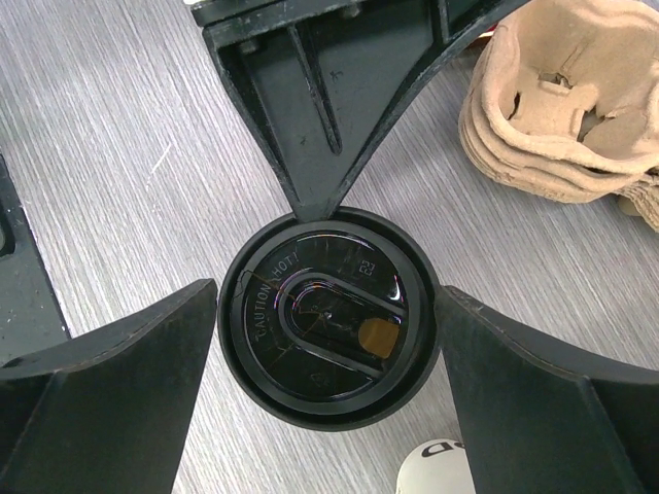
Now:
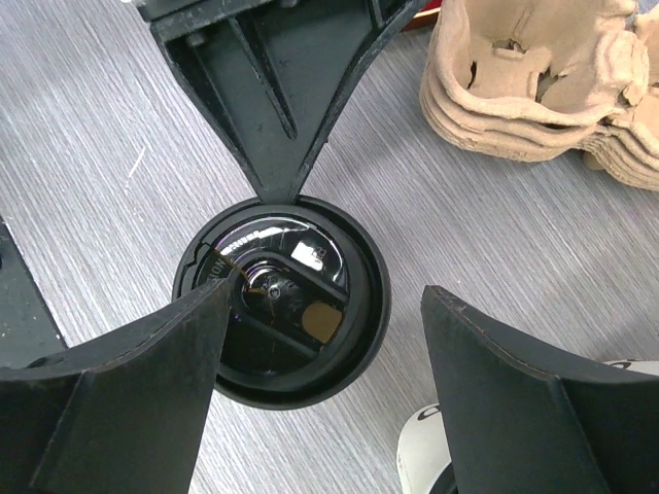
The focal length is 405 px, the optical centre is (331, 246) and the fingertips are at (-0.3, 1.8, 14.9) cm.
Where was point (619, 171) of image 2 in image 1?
[657, 222]
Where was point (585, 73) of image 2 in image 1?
[635, 118]
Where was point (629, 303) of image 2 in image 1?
[652, 357]
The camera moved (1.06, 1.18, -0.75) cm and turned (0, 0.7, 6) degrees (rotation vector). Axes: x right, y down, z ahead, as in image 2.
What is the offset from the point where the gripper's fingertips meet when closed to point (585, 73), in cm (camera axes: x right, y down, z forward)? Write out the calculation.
Same point in image 1: (635, 118)
Lens distortion: small
With the camera's turn undone = (635, 118) rotated by (0, -0.7, -6) degrees = (612, 89)
Shift in x = 612 - 585 = 27 px
Pixels from centre = 612 - 331 = 281 px
Depth = (focal length * move right - pixels from centre * move ahead) / shift = (405 * 1.06 - 281 * (-0.75)) / 27 = (429.3 - (-210.75)) / 27 = 640.05 / 27 = 23.7 cm
Right of the camera ~ 15.1 cm
Down from the camera ~ -10.3 cm
From the fingertips = (right, down, depth) - fingertips = (15.1, -10.3, 23.7) - (-0.3, 1.8, 14.9) = (15.4, -12.1, 8.8) cm
Between the fingers? no
